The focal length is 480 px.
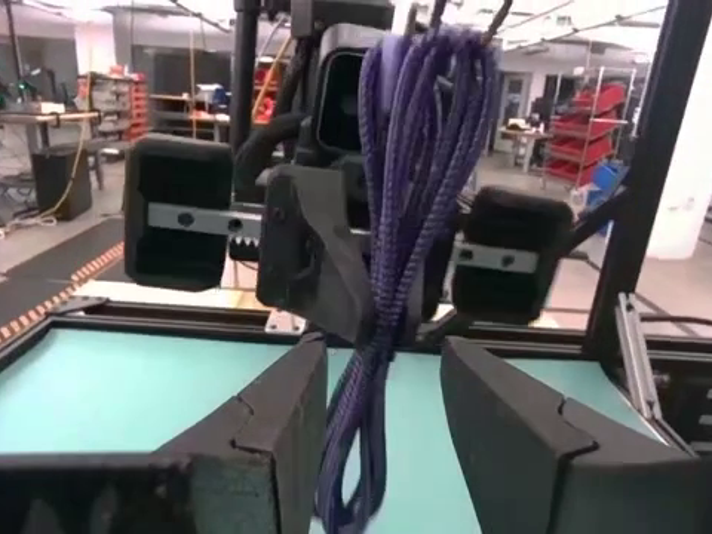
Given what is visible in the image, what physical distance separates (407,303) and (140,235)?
0.116 meters

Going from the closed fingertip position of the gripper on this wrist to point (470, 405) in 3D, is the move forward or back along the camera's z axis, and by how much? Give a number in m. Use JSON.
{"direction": "back", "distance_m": 0.022}

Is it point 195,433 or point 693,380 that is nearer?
point 195,433

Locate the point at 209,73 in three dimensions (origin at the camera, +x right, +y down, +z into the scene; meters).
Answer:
(-1.634, -2.162, 5.311)

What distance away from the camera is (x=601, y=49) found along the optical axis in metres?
5.346

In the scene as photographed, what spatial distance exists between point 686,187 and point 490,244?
521.1 cm

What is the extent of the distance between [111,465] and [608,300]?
750 millimetres

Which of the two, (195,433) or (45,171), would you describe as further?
(45,171)

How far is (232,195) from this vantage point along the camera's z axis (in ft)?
0.633

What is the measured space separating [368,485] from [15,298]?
3452 mm

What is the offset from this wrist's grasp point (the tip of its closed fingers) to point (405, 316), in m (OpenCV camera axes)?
(0.007, -0.006, 0.025)

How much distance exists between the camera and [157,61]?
5.257 m

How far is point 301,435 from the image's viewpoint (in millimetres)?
73

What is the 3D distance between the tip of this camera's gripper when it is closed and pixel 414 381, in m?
0.566

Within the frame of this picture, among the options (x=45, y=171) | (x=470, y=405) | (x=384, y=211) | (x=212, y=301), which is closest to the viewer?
(x=470, y=405)

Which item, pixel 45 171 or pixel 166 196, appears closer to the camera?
pixel 166 196

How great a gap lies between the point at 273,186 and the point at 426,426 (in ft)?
1.502

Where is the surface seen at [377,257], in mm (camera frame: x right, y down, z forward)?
(6, -3, 136)

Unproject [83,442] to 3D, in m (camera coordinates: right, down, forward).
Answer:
(-0.273, 0.176, 0.469)

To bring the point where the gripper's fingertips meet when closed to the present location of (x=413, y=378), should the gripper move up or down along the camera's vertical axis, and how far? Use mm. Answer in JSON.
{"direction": "down", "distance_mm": 134}

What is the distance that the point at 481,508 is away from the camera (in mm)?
84

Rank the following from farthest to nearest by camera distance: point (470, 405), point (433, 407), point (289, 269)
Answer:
point (433, 407)
point (289, 269)
point (470, 405)

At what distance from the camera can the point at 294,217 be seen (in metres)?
0.176

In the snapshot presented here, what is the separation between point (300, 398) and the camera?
73mm

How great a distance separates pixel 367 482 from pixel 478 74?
0.116 meters

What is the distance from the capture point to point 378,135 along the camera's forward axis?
137 mm

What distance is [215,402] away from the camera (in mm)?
559
